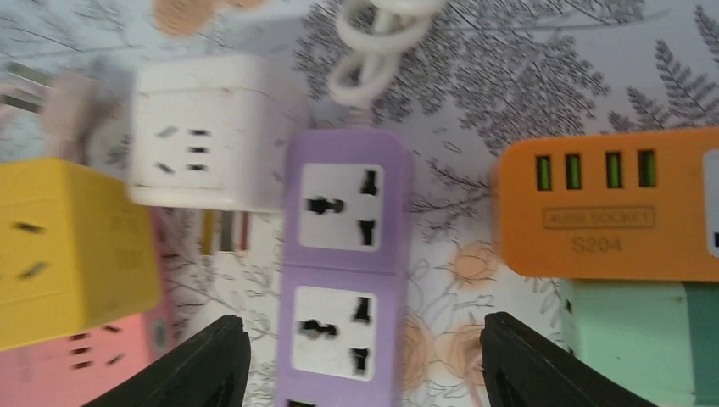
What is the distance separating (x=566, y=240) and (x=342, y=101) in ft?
0.35

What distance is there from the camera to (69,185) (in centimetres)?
12.0

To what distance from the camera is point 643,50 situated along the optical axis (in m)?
0.15

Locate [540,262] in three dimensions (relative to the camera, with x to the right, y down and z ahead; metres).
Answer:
(0.062, 0.019, 0.125)

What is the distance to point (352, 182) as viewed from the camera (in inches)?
5.69

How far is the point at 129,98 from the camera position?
0.700 feet

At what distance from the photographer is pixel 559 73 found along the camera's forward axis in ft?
0.51

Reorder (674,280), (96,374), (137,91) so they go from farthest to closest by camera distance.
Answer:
(96,374), (137,91), (674,280)

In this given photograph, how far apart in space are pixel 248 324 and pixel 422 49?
16.0 centimetres

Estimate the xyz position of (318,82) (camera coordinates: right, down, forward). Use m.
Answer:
(-0.021, -0.062, 0.183)

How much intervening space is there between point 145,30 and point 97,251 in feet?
0.50

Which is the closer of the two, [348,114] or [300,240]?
[300,240]

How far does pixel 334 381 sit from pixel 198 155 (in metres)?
0.10

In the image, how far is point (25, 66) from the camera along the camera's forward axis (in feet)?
0.77

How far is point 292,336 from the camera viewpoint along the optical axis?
14.8 cm

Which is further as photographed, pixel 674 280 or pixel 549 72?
pixel 549 72

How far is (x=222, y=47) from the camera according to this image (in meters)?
0.20

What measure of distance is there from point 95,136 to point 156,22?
7.7cm

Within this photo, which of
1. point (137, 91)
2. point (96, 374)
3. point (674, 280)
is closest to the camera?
point (674, 280)

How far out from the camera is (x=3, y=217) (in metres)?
0.11

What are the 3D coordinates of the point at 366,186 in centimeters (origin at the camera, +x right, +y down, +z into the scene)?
(0.2, -0.8, 14.3)

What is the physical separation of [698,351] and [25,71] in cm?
37.2
